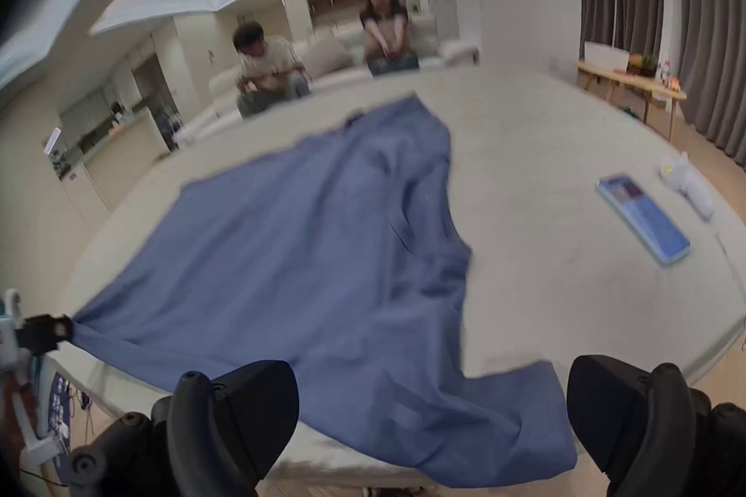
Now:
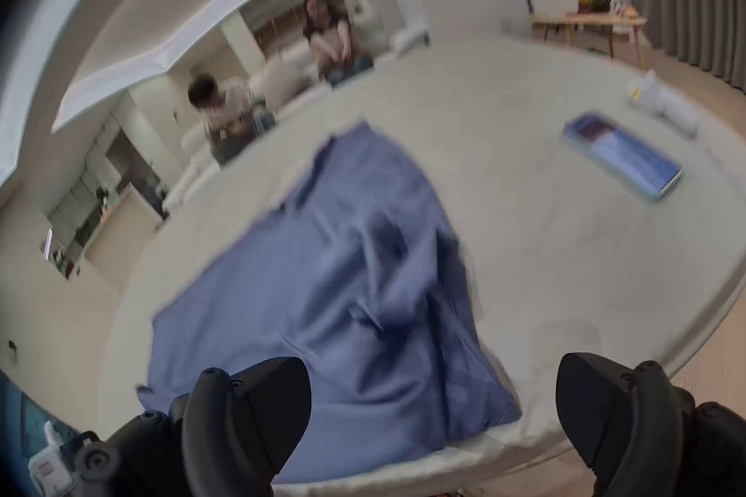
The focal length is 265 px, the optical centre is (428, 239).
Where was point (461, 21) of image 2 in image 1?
[513, 50]
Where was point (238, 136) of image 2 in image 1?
[268, 91]
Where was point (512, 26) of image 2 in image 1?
[558, 66]
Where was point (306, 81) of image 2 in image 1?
[349, 61]
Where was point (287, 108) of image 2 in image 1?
[323, 81]
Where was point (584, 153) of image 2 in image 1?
[615, 209]
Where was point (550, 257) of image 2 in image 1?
[566, 292]
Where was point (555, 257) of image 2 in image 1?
[571, 294]
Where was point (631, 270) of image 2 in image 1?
[632, 321]
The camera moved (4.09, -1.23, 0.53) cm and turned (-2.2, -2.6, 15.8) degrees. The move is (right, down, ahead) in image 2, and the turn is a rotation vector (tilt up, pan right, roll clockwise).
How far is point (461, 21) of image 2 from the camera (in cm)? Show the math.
In image 1: (513, 50)
Lens distortion: too large to triangulate
Depth by eye ~ 140.2 cm
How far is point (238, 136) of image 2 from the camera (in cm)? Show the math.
In image 1: (268, 91)
Lens distortion: too large to triangulate
Depth by eye ~ 156.0 cm
